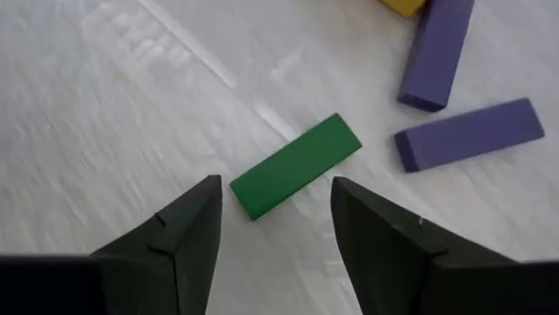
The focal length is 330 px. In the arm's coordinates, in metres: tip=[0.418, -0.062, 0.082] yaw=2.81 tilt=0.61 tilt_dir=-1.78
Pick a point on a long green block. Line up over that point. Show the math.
Long green block: at (297, 176)
Where the gripper would land: (276, 204)
Gap right in the image ≈ 0.012 m
Gap up in the image ≈ 0.015 m
Image right, in the arm's axes = (cos(yaw), sin(yaw)) = (cos(2.81), sin(2.81)) = (-0.946, 0.326)
Image up, in the arm's axes = (-sin(yaw), cos(yaw)) = (-0.326, -0.946)
Move = gap right * image right + gap up * image up = 0.012 * (-0.946, 0.326) + 0.015 * (-0.326, -0.946) = (-0.016, -0.010) m
New position = tip + move = (0.418, -0.062) + (-0.016, -0.010) = (0.402, -0.072) m
Length of the move = sqrt((-0.016)^2 + (-0.010)^2) = 0.019 m
Lined up before the move (within 0.02 m)? 0.019 < 0.02, so yes
